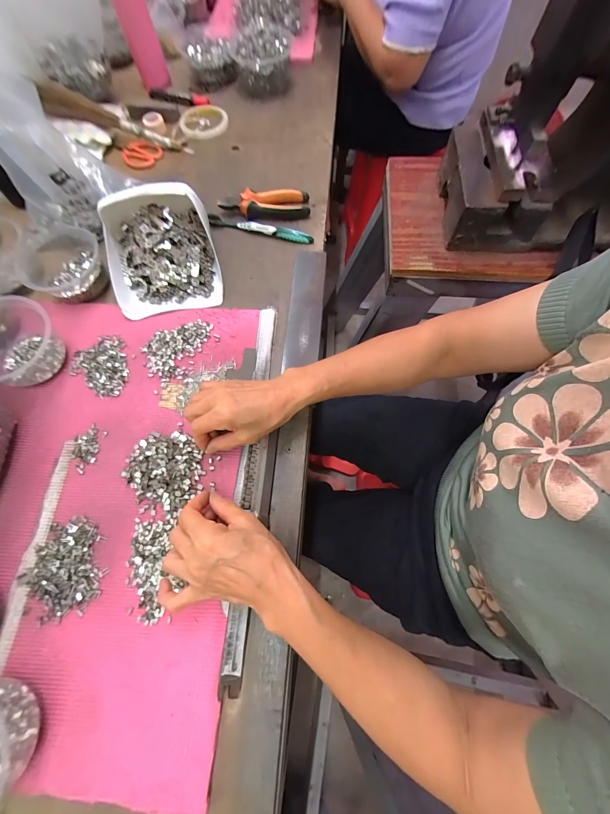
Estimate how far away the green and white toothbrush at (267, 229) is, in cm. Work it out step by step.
Edge pixels: (208, 218), (313, 240)
True size parallel to the image plane ≈ 17.9 cm
Size in pixels = √((313 − 208)² + (240 − 218)²) = 107 px
Focal length ≈ 300 px
Depth = focal length × true size ÷ size in pixels = 300 × 17.9 ÷ 107 = 50.2 cm
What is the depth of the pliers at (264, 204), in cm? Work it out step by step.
Edge pixels: (217, 204), (309, 204)
True size parallel to the image plane ≈ 15.7 cm
Size in pixels = 309 − 217 = 92 px
Depth = focal length × true size ÷ size in pixels = 300 × 15.7 ÷ 92 = 51.2 cm
